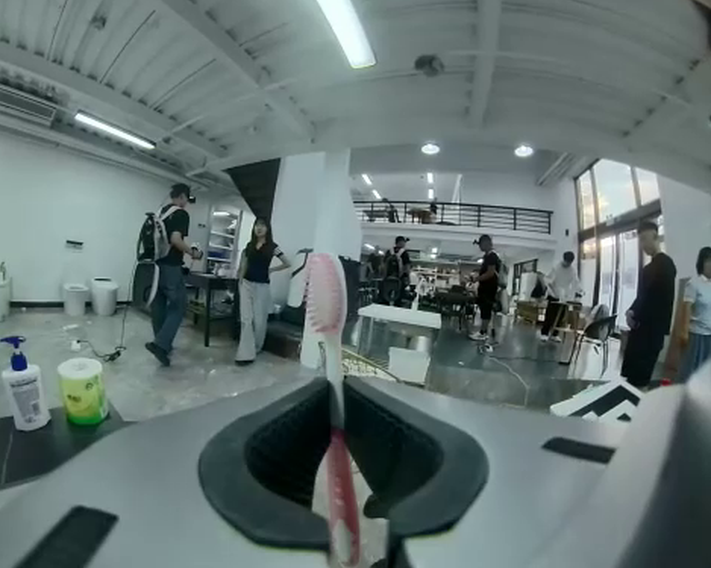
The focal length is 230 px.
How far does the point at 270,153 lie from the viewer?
278.2 centimetres

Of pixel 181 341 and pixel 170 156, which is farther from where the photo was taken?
pixel 170 156

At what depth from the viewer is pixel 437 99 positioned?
5.896 feet

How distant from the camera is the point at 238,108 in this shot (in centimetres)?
204.2

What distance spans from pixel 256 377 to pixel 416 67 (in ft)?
9.247

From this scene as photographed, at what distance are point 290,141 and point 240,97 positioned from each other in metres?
0.963

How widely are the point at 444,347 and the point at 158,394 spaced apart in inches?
118.78

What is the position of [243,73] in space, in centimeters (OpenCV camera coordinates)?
(-91.2, -177.4, 132.9)

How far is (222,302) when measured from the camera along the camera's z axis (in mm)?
2962

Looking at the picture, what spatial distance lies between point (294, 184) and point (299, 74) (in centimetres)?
148.0

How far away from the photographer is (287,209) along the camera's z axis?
291.3 centimetres

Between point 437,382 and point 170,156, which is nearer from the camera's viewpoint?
point 437,382

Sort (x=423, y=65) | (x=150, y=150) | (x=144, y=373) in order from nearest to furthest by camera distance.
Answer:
(x=423, y=65) → (x=144, y=373) → (x=150, y=150)

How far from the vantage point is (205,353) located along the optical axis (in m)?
2.173

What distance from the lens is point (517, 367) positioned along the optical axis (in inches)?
86.99

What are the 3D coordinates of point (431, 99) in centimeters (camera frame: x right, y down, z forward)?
(78.4, -180.0, 180.8)

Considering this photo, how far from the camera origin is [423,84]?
1.621m

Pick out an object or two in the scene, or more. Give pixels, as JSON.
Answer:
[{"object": "pink toothbrush", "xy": [334, 459]}]
